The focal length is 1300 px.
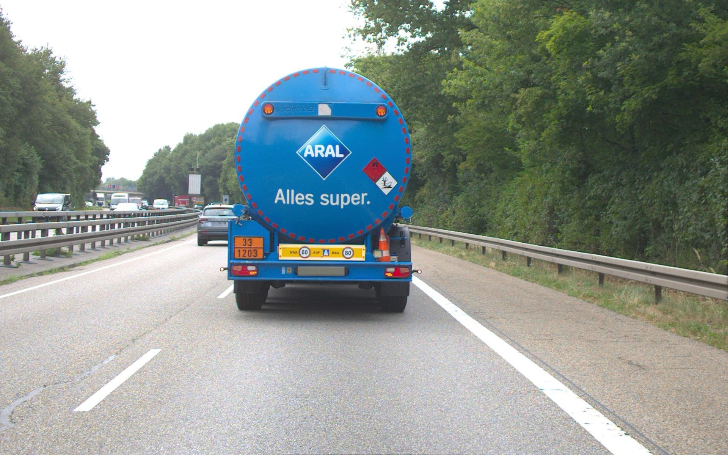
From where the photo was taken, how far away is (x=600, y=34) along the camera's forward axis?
100 ft

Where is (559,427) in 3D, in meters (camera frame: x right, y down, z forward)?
(1.38, 1.42, 9.07)

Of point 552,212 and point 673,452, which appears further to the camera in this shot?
point 552,212

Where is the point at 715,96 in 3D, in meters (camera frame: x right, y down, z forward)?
(8.37, -2.96, 30.73)

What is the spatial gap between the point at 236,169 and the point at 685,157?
1651 cm

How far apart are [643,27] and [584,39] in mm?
2294

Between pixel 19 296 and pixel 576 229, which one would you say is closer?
pixel 19 296

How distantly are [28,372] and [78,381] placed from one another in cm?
87

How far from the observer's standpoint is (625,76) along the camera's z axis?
2881 cm

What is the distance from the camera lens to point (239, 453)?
7.89 m

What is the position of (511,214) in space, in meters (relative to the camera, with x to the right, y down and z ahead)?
(5.85, -0.34, 50.77)

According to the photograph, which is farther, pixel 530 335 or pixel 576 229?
pixel 576 229

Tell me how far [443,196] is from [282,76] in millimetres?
58842

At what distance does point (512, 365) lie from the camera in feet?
41.9

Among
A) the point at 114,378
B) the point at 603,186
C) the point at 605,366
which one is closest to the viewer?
the point at 114,378

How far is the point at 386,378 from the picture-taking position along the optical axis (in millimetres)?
11571

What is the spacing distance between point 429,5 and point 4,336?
43.8 m

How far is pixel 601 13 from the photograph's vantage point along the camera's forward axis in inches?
1288

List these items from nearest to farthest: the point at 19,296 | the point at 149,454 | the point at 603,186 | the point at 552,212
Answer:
the point at 149,454, the point at 19,296, the point at 603,186, the point at 552,212

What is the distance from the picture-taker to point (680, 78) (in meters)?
27.8

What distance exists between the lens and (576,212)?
37.8 metres

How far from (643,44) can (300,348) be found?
15838mm

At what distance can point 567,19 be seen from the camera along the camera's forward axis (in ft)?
110
